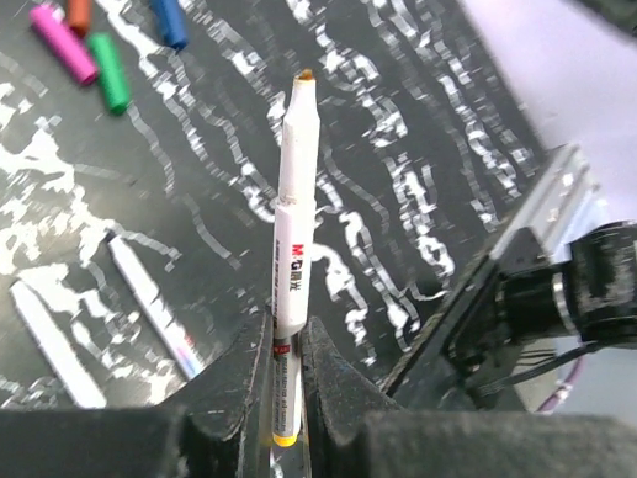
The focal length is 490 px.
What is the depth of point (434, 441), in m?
0.033
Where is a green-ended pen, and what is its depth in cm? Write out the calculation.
Pixel: (113, 84)
Endpoints: (96, 33), (123, 111)
Size in pixels = √((123 − 96)² + (111 − 33)²) = 83 px
Real size ≈ 4.6 cm
Depth = focal length × real size / size in pixels = 490 × 4.6 / 83 = 27.2 cm
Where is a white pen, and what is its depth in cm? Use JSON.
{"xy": [295, 208], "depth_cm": 11.4}
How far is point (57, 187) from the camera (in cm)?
24.6
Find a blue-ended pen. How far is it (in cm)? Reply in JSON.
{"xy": [163, 1], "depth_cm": 29.8}
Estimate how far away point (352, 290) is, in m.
0.343
